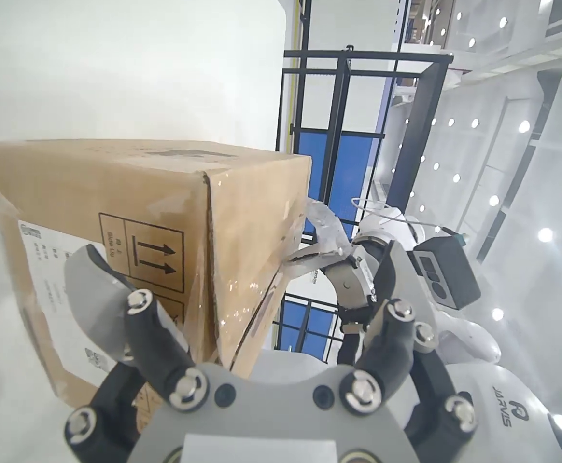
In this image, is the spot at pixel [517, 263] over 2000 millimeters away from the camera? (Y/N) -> Y.
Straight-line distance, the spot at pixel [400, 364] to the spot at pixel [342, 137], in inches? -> About 117.0 inches.
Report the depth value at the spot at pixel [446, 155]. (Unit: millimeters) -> About 5270 millimeters.
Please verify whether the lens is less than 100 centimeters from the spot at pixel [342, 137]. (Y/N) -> N.
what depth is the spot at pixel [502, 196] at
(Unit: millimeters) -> About 4107 millimeters.
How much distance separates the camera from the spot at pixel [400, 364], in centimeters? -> About 6.5 centimeters.
